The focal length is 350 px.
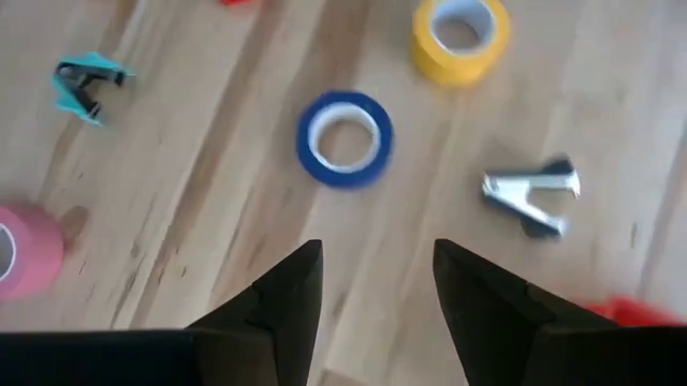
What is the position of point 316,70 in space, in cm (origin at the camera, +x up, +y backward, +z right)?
(8.8, -24.8, -2.2)

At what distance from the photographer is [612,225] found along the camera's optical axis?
231 millimetres

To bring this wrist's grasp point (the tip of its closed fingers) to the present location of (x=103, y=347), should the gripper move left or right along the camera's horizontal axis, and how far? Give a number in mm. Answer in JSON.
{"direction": "left", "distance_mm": 36}

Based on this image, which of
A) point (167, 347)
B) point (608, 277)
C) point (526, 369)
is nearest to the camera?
point (167, 347)

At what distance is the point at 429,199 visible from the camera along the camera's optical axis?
235 millimetres

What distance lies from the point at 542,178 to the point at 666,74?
0.422 feet

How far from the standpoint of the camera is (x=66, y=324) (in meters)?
0.231

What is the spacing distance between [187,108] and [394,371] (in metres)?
0.228

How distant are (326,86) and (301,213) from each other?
3.62 inches

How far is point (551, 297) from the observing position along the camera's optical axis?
0.068m

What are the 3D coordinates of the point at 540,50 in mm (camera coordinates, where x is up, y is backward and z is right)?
(102, -246, 138)

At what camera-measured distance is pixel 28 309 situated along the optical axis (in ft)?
0.763

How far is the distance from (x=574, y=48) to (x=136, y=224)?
0.332m

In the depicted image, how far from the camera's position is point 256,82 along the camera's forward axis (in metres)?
0.248

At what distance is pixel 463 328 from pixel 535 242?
0.572 feet

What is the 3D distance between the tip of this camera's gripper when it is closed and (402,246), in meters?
0.127

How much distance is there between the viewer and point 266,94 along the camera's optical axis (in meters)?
0.246

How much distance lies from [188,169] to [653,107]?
326 millimetres

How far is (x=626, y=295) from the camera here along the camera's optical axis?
0.741ft

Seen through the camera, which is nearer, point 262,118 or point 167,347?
point 167,347

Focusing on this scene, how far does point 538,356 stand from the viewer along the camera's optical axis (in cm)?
5.7

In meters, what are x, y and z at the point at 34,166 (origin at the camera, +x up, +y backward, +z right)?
(0.019, -0.244, -0.221)

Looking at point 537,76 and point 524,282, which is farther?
point 537,76

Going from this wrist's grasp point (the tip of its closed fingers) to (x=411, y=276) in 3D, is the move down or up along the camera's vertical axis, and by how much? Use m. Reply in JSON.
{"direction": "down", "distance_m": 0.036}

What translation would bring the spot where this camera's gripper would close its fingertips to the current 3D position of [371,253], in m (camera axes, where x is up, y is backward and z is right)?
(-0.021, -0.123, 0.006)

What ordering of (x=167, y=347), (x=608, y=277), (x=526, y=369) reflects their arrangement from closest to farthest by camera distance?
(x=167, y=347)
(x=526, y=369)
(x=608, y=277)

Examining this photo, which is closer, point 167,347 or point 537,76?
point 167,347
